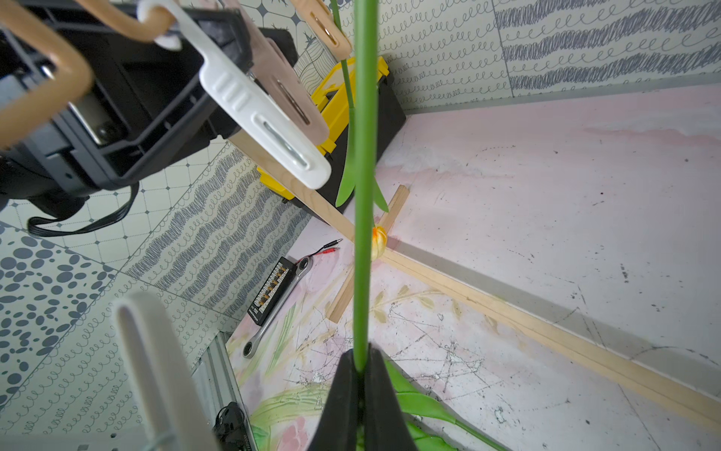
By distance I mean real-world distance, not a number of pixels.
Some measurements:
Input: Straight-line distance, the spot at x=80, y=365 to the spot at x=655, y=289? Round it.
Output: 90 cm.
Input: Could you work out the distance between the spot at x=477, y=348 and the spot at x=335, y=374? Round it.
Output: 29 cm.
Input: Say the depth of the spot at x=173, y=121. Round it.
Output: 11 cm.
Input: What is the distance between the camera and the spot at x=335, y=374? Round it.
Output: 8 cm.
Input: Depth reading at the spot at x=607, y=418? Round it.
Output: 22 cm.
